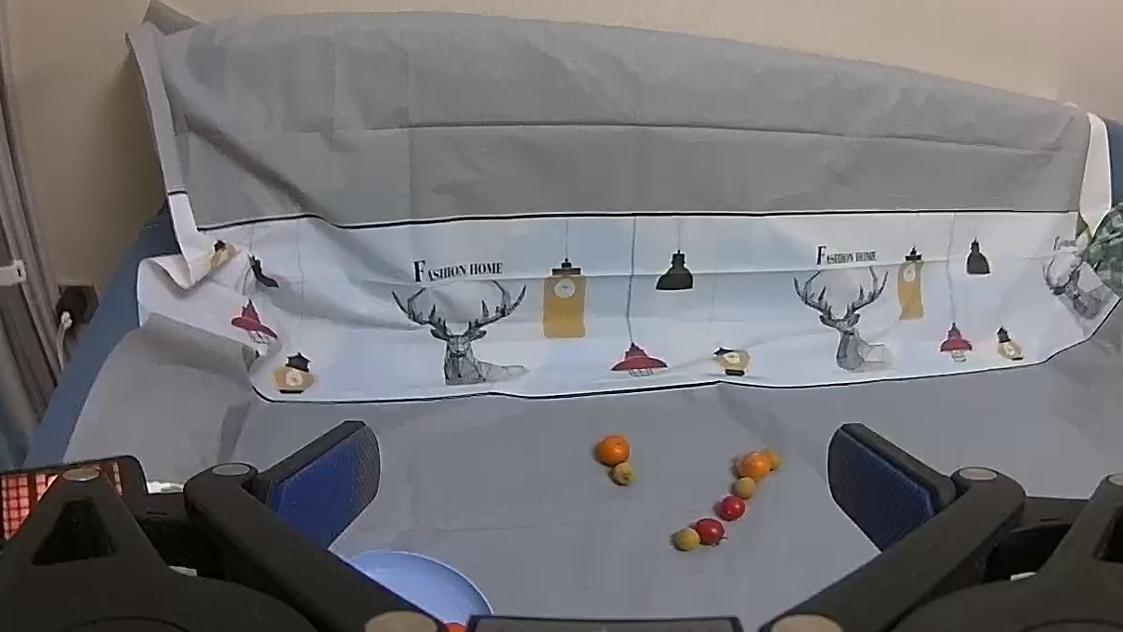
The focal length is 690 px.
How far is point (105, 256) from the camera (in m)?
0.974
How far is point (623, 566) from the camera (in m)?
0.685
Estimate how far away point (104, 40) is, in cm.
81.0
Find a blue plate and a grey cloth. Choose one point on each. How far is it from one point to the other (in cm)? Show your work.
Blue plate: pixel (434, 585), depth ≈ 61.1 cm
Grey cloth: pixel (336, 116), depth ≈ 81.0 cm
Offset in the image plane ≈ 52.9 cm
Depth offset = 81.0 − 61.1 = 19.9 cm
Straight-line distance = √(offset in the image plane² + depth offset²) = √(52.9² + 19.9²) = 56.5 cm
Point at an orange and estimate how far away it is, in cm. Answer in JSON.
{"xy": [609, 452], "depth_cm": 80.4}
